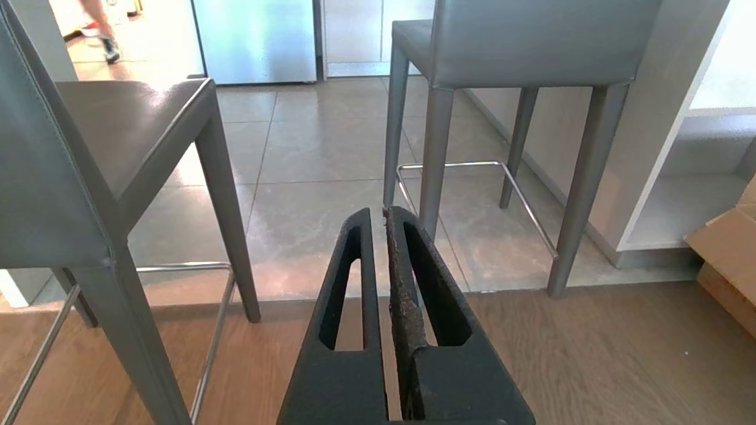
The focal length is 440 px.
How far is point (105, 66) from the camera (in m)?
2.759
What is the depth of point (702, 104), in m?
0.852
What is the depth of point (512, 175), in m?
1.317
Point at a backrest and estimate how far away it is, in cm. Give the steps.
Pixel: (515, 39)
Opposite edges: (431, 39), (647, 39)
Apparent size = 647 - 431 = 216 px
Real size ≈ 36.3 cm
Distance = focal length × real size / apparent size = 440 × 36.3 / 216 = 73.9 cm
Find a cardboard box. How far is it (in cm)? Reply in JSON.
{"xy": [733, 241], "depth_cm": 94.7}
